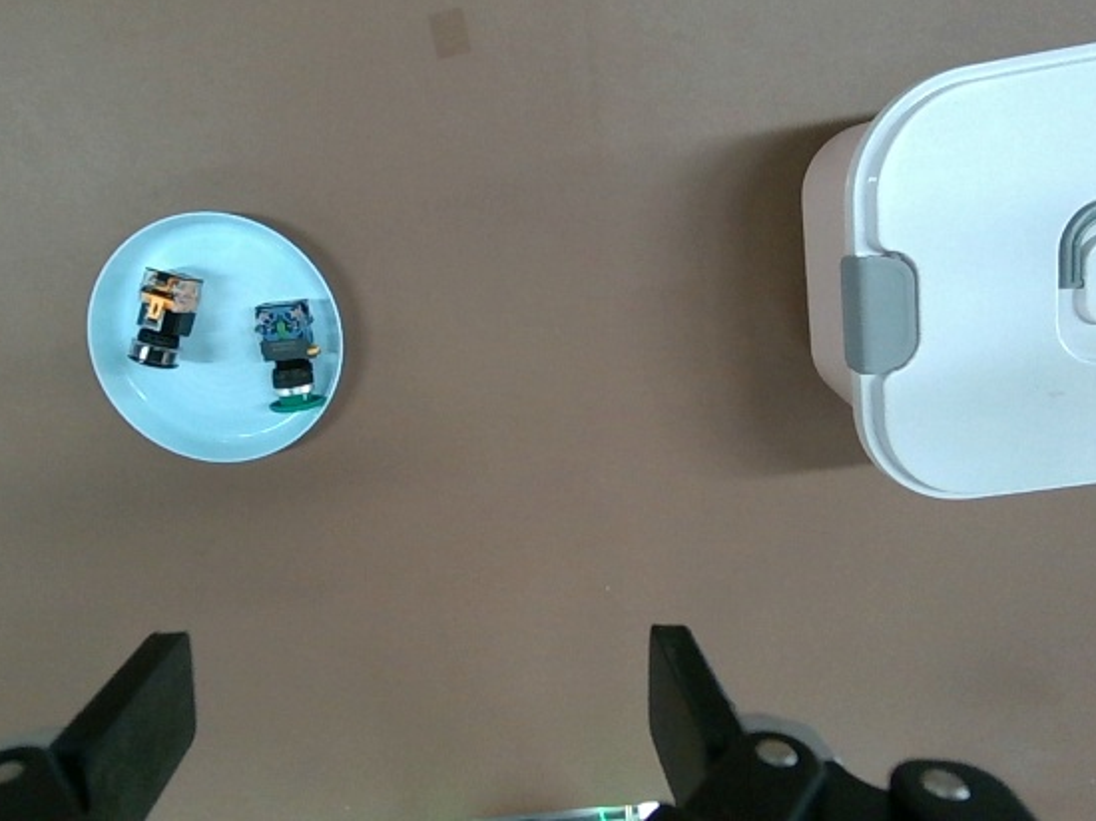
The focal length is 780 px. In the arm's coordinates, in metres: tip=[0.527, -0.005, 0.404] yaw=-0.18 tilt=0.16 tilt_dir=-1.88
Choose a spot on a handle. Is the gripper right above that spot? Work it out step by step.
Handle: at (1071, 252)
Going straight down, the gripper lands at: (471, 301)
Gap right in the picture ≈ 0.317 m
Gap up in the picture ≈ 0.050 m
Picture right, in the arm's axes = (cos(yaw), sin(yaw)) = (cos(-0.18), sin(-0.18)) = (0.984, -0.179)
Picture up, in the arm's axes = (-sin(yaw), cos(yaw)) = (0.179, 0.984)
Move = gap right × picture right + gap up × picture up = 0.317 × (0.984, -0.179) + 0.050 × (0.179, 0.984) = (0.321, -0.008) m
Target = tip + move = (0.527, -0.005) + (0.321, -0.008) = (0.848, -0.013) m
Length of the move = √(0.321² + (-0.008)²) = 0.321 m
Lined up (within 0.02 m)? 0.321 ≥ 0.02, so no
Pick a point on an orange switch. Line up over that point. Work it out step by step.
Orange switch: at (166, 315)
Going straight down, the gripper lands at: (471, 301)
Gap right in the picture ≈ -0.210 m
Gap up in the picture ≈ -0.001 m
Picture right, in the arm's axes = (cos(yaw), sin(yaw)) = (cos(-0.18), sin(-0.18)) = (0.984, -0.179)
Picture up, in the arm's axes = (-sin(yaw), cos(yaw)) = (0.179, 0.984)
Move = gap right × picture right + gap up × picture up = -0.210 × (0.984, -0.179) + (-0.001) × (0.179, 0.984) = (-0.207, 0.037) m
Target = tip + move = (0.527, -0.005) + (-0.207, 0.037) = (0.320, 0.032) m
Length of the move = √((-0.207)² + 0.037²) = 0.210 m
Already lined up (within 0.02 m)? 0.210 ≥ 0.02, so no
